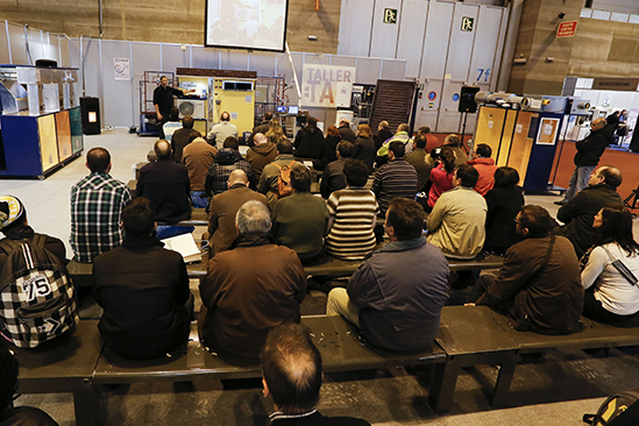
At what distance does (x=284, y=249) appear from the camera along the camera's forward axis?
8.12 ft

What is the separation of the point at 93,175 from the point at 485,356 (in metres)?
3.14

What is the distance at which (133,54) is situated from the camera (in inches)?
512

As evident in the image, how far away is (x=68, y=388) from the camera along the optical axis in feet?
7.17

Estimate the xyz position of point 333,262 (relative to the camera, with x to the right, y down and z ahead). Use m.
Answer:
(0.11, 0.44, 3.87)

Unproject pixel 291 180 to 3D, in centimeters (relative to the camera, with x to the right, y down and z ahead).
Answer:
(-24, -27, 357)

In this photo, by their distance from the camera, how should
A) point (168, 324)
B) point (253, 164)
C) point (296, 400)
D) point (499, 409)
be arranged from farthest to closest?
point (253, 164)
point (499, 409)
point (168, 324)
point (296, 400)

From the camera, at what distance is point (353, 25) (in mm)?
15300

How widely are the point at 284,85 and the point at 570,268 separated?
12551mm

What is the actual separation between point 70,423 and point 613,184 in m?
5.08

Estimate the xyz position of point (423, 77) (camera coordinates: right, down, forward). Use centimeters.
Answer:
(391, -519, 1664)

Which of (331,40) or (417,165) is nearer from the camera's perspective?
(417,165)

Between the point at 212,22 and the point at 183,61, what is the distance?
208 cm

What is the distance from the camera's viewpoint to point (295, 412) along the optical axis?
1331mm

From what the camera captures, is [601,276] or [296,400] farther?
[601,276]

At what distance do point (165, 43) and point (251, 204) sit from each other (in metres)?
12.8

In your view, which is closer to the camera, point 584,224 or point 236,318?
point 236,318

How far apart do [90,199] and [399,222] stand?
231 cm

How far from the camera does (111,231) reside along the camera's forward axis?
3303 millimetres

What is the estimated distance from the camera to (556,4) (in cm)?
1570

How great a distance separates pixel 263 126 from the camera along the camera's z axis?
23.2 feet

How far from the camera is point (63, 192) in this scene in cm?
659

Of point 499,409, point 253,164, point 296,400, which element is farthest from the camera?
point 253,164
